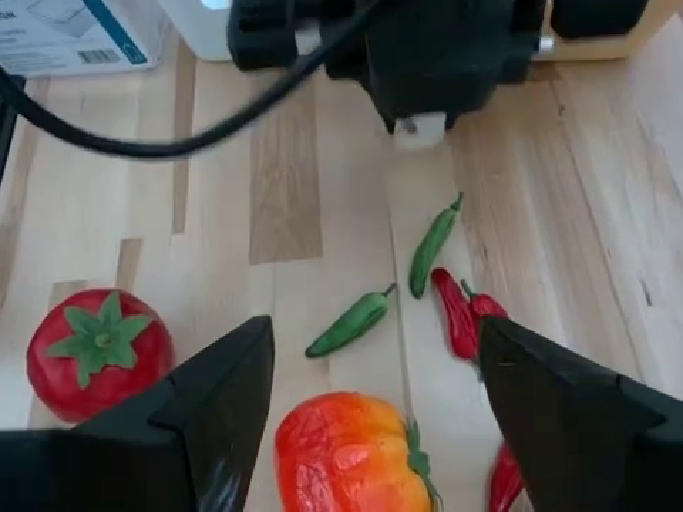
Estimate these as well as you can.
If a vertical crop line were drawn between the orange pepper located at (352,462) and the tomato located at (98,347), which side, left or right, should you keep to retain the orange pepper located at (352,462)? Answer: right
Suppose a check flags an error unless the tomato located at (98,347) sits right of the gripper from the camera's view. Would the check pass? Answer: no
